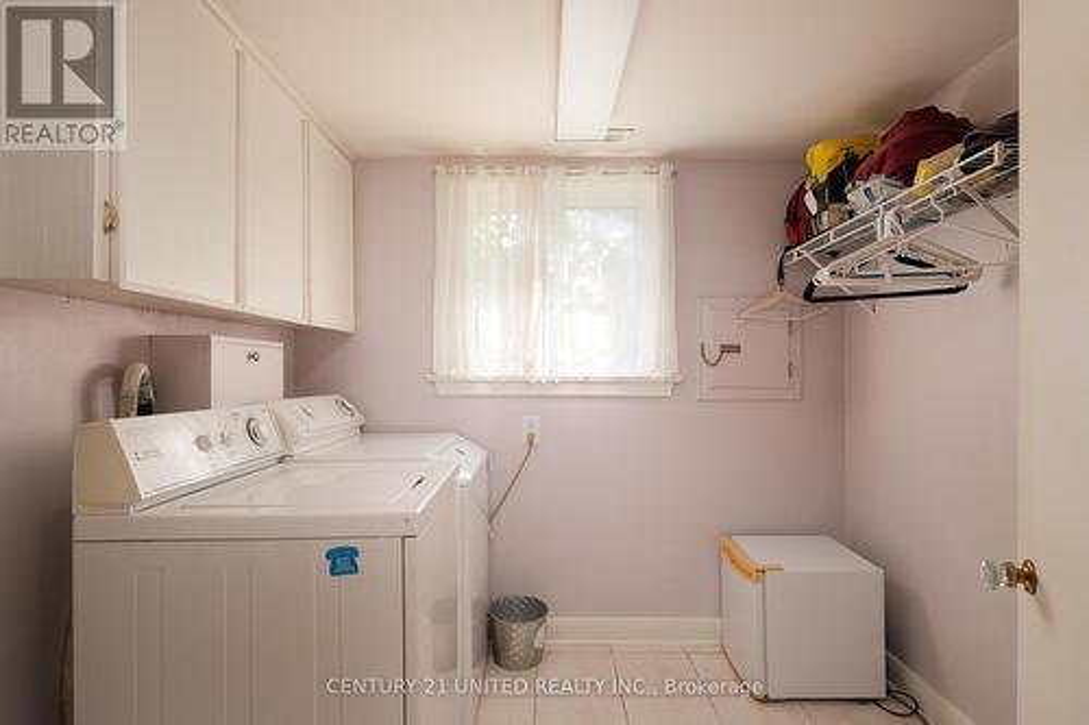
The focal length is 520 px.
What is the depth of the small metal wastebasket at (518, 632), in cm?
223.6
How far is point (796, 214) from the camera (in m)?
2.26
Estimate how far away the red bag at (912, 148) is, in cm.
157.1
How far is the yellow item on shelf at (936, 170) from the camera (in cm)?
136.9
